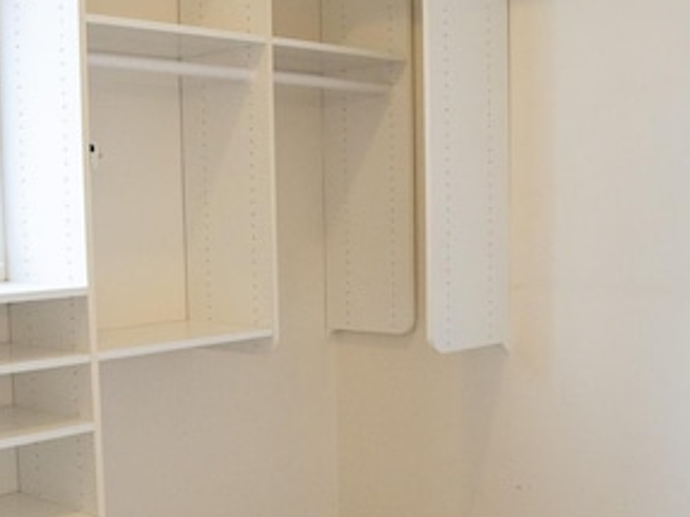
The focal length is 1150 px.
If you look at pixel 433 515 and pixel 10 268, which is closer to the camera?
pixel 10 268

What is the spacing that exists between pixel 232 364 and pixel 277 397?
0.77ft

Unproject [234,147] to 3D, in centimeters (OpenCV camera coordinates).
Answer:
(-30, -30, 318)

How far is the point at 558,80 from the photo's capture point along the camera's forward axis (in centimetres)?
323

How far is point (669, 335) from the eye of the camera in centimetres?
303

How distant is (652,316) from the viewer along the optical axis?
306 centimetres

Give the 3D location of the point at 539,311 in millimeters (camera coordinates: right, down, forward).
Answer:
(562, 154, 3301)

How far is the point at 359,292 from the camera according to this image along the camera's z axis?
370cm

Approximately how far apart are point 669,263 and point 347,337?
1185mm

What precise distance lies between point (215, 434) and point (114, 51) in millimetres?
1166

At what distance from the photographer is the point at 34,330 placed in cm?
283

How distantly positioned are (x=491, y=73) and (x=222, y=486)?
1.48 m

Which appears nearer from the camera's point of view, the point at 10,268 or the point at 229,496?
the point at 10,268

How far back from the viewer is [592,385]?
3.20 metres

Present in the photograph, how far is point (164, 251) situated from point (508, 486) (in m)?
1.24

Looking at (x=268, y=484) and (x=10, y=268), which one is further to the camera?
(x=268, y=484)

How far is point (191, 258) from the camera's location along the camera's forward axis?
3.33 metres

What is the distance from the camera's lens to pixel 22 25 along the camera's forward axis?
9.16 feet

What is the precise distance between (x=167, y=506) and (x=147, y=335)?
0.61 metres

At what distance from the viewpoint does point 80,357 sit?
8.63ft

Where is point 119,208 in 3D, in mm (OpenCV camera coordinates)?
(-626, -138, 3188)
